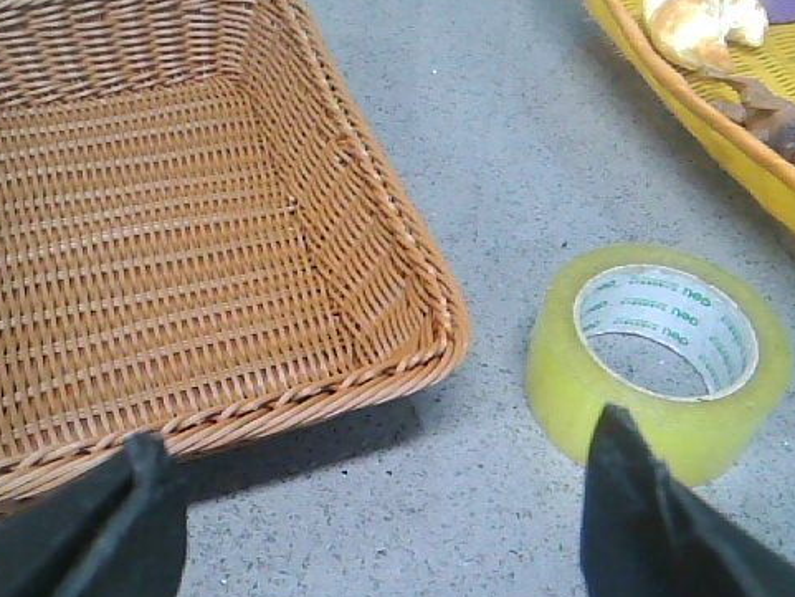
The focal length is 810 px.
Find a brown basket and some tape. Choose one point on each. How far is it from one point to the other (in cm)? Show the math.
Brown basket: pixel (146, 222), depth ≈ 43.4 cm
Tape: pixel (660, 295), depth ≈ 39.9 cm
Offset in the image plane ≈ 26.6 cm
Depth offset = 43.4 − 39.9 = 3.5 cm
Straight-line distance = √(offset in the image plane² + depth offset²) = √(26.6² + 3.5²) = 26.8 cm
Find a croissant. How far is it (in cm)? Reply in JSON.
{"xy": [701, 10], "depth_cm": 54.9}
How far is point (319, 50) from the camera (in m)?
0.46
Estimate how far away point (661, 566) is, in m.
0.09
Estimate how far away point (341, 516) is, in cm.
34.2
